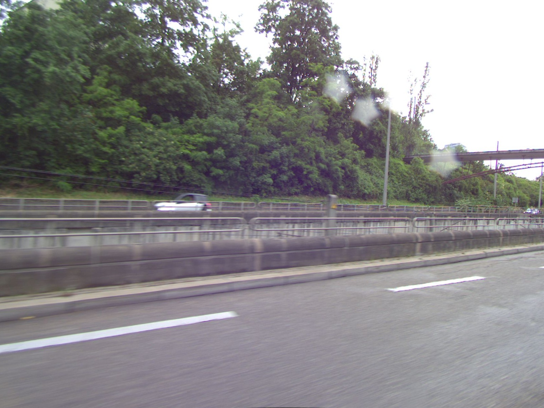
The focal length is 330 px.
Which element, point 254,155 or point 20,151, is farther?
point 254,155

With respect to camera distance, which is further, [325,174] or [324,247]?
[325,174]

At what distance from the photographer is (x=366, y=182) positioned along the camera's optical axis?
120 ft

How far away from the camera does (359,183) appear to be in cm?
3623

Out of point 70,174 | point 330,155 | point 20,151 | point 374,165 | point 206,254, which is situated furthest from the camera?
point 374,165

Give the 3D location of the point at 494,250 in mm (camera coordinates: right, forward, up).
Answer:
(7565, 10990, -1514)

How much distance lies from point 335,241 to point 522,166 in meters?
42.3

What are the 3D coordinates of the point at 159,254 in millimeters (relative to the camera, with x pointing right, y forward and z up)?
(-1889, 5733, -820)

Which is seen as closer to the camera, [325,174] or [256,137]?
[256,137]

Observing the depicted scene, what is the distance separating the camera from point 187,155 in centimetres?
2645

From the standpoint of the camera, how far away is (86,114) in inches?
820

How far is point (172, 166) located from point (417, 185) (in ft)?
101

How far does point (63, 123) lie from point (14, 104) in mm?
2394

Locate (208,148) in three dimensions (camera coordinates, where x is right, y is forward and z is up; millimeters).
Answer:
(-4941, 26520, 4147)

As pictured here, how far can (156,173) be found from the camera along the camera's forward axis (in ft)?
80.4

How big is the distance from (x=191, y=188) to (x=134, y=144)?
4.83m

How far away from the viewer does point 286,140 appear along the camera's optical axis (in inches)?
1268

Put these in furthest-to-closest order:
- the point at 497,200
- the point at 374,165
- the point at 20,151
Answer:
the point at 497,200, the point at 374,165, the point at 20,151

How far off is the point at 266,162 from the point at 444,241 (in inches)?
776

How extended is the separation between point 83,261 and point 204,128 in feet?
70.2

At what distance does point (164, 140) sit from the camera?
2387 centimetres

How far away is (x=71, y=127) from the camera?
21.2 meters

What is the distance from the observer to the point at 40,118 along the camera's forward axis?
19.4m
